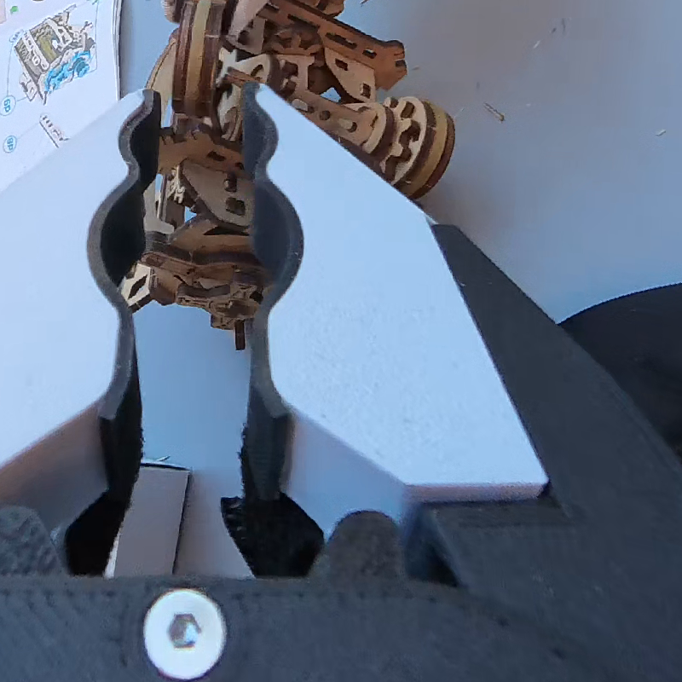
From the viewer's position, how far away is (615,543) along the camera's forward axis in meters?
0.072

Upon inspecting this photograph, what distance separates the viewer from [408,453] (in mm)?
74

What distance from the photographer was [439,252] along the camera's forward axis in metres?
0.094

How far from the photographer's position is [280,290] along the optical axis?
0.105m

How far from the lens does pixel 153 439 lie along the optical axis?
0.224 m

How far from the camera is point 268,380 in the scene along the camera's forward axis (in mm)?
77

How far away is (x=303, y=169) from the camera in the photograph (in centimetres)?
10.4
